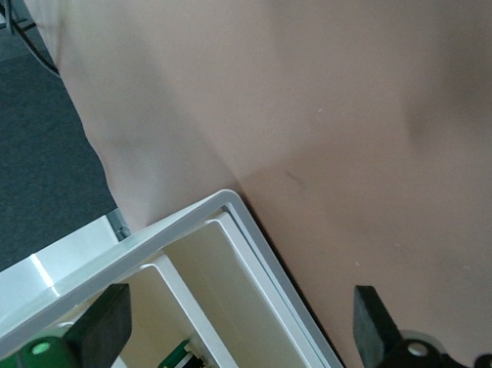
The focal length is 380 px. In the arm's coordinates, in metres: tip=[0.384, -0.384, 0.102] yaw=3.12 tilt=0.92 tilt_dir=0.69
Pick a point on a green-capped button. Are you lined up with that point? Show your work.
Green-capped button: pixel (182, 360)
Spot straight below the gripper: (376, 187)
Error right in the picture ≈ -0.122 m
Error up in the picture ≈ -0.236 m
Picture right, in the arm's axes = (cos(yaw), sin(yaw)) = (cos(3.12), sin(3.12)) = (-1.000, 0.022)
Picture up, in the arm's axes = (-sin(yaw), cos(yaw)) = (-0.022, -1.000)
Move = error right × picture right + error up × picture up = -0.122 × (-1.000, 0.022) + (-0.236) × (-0.022, -1.000) = (0.127, 0.233) m
Goal = tip + move = (0.384, -0.384) + (0.127, 0.233) = (0.511, -0.151) m
Length of the move = √(0.127² + 0.233²) = 0.265 m
Lined up (within 0.02 m)? 0.265 ≥ 0.02, so no
